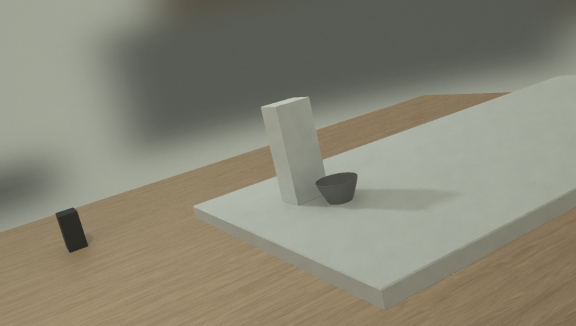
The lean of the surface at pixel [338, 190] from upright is 21°.
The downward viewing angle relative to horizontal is 12°.
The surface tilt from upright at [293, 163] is 0°.
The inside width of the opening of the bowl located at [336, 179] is 8 centimetres.
